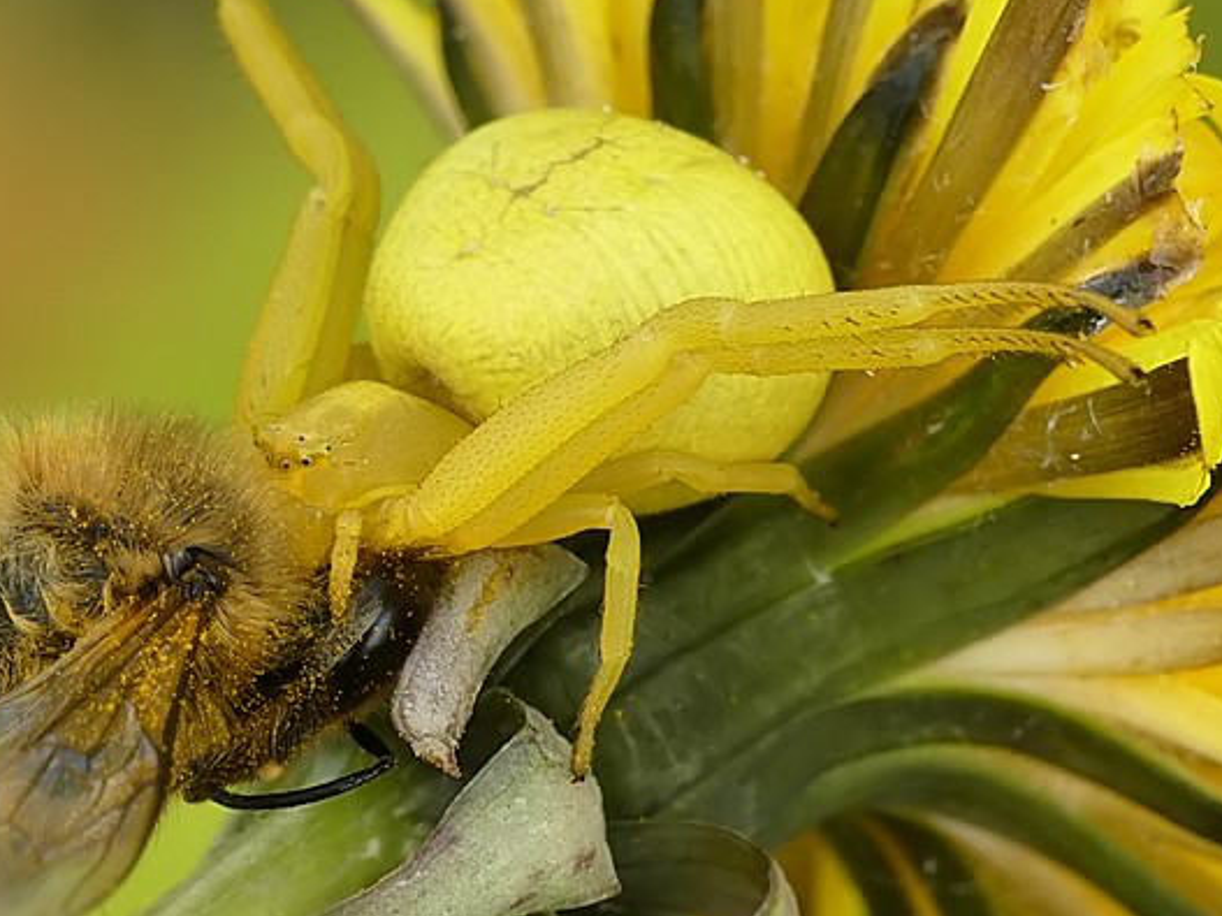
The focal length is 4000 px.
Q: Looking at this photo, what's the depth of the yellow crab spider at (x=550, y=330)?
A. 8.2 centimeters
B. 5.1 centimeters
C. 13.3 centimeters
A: B
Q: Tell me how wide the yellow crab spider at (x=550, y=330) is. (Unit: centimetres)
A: 1.1 centimeters
